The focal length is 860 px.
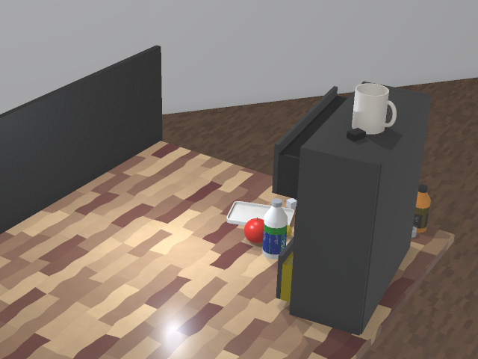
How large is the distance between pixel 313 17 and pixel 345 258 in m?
3.847

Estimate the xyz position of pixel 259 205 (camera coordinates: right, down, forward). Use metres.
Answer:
(0.066, 0.083, 2.776)

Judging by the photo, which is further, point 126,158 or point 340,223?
point 126,158

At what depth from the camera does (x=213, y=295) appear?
7.736 feet

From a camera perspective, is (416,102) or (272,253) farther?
(272,253)

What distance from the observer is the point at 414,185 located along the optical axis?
7.969 ft

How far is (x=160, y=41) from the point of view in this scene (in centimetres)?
546.7

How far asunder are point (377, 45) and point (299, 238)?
4.093 meters

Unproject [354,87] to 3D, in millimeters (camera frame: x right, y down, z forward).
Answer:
(820, -650, 6127)

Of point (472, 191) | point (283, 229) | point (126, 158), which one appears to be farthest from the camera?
point (472, 191)

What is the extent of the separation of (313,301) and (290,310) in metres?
0.076

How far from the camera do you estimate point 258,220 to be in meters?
2.573

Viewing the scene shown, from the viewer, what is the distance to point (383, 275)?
231.5 cm

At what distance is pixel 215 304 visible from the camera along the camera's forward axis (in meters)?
2.319

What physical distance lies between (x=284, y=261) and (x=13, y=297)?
739 mm

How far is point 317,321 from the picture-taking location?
7.413 feet

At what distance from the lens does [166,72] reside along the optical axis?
18.302 ft
